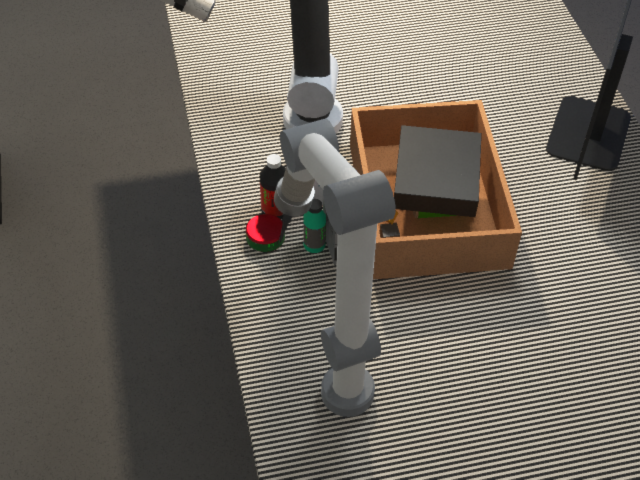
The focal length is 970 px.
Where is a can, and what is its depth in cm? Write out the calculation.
Location: (264, 233)
Edges: (246, 233), (280, 233)
Size in the image = 280 - 246 = 34 px
Real size ~ 7.2 cm
Distance = focal length * real size / size in the image = 970 * 7.2 / 34 = 205.4 cm
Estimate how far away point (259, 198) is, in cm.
218.1
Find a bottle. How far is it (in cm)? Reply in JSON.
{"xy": [314, 228], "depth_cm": 201.9}
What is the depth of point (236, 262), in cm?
206.3
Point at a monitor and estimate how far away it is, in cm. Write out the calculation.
Location: (604, 128)
Edges: (574, 179), (622, 34)
Size in the image = sqrt((622 - 574)**2 + (179 - 34)**2) = 153 px
Real size ~ 33.7 cm
Distance = focal length * real size / size in the image = 970 * 33.7 / 153 = 213.7 cm
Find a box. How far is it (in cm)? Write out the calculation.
Location: (438, 171)
Edges: (397, 167), (479, 175)
Size in the image = sqrt((479 - 397)**2 + (175 - 167)**2) = 82 px
Real size ~ 17.3 cm
Distance = focal length * real size / size in the image = 970 * 17.3 / 82 = 204.6 cm
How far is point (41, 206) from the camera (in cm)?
313.7
